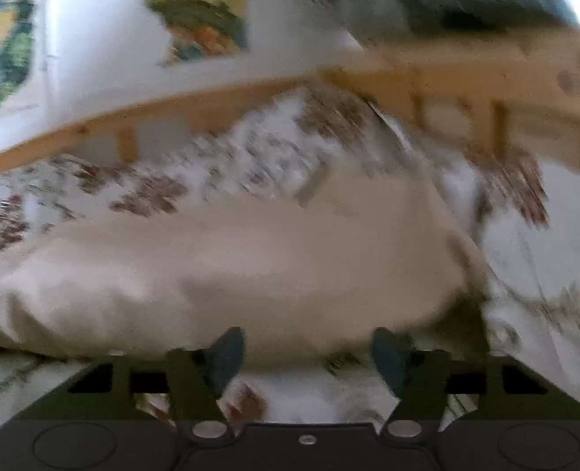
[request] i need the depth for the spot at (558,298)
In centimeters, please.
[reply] About 15.6 centimeters.
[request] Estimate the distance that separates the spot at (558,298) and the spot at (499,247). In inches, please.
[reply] 2.2 inches or so.
